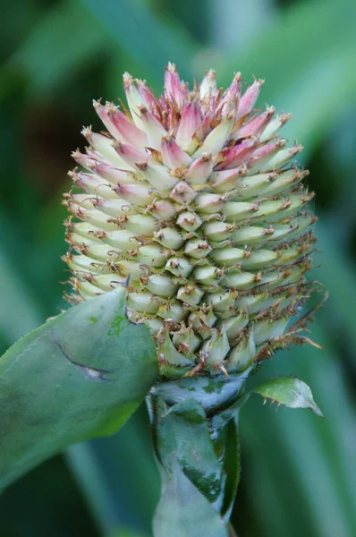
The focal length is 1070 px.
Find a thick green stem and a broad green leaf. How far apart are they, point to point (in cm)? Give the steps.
Thick green stem: pixel (196, 456), depth ≈ 39.8 cm
Broad green leaf: pixel (288, 393), depth ≈ 37.6 cm
Gap across the image ≈ 4.1 cm
Depth gap = 39.8 - 37.6 = 2.2 cm
Total distance = √(gap across the image² + depth gap²) = √(4.1² + 2.2²) = 4.7 cm
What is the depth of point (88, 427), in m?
0.381
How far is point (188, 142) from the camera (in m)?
0.394
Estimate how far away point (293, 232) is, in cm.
40.6
